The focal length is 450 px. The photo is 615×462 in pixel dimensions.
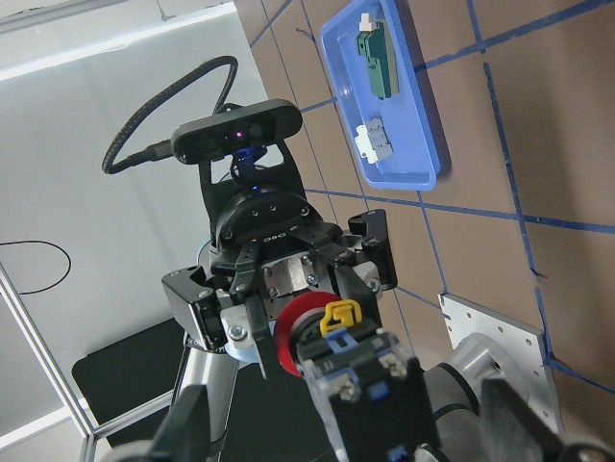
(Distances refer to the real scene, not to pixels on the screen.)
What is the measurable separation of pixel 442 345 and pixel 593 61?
0.708 metres

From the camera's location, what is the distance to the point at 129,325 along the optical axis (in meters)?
2.260

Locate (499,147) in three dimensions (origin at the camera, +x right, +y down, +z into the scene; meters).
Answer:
(0.258, -0.113, 0.608)

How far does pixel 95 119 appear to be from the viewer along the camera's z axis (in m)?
2.078

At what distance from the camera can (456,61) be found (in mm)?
614

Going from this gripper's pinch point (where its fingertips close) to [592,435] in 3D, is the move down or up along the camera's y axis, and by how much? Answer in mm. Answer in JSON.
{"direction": "down", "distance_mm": 250}

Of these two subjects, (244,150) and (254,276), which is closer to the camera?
(254,276)

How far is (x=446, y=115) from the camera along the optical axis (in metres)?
0.682

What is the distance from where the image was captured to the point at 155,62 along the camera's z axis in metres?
2.126

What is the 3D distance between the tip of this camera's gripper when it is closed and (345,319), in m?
0.027

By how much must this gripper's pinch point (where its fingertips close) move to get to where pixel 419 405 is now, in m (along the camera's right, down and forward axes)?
(0.024, -0.001, -0.014)

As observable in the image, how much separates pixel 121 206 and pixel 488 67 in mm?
1960

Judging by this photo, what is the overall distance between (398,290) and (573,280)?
544 millimetres

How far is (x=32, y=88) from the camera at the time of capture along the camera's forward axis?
197.9 cm

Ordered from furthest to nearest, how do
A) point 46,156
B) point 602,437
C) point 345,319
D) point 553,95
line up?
point 46,156 → point 602,437 → point 553,95 → point 345,319

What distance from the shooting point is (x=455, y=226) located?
2.555 ft

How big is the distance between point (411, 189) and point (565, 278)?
302 millimetres

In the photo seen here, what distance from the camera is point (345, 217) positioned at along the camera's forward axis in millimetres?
1233

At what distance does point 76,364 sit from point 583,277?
2.299 meters

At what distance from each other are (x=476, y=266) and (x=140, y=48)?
1944 mm

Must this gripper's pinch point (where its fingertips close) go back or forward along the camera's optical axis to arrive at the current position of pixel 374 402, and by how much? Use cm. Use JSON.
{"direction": "back", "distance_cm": 1.8}

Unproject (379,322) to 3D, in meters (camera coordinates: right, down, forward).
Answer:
(0.028, 0.037, 0.180)

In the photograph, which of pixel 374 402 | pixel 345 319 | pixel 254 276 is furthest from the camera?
pixel 254 276

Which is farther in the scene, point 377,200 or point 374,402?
point 377,200

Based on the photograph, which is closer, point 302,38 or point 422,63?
point 422,63

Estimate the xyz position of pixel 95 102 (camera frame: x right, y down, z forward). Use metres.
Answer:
(-0.991, -0.595, 2.068)

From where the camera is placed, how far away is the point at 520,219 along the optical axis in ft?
2.057
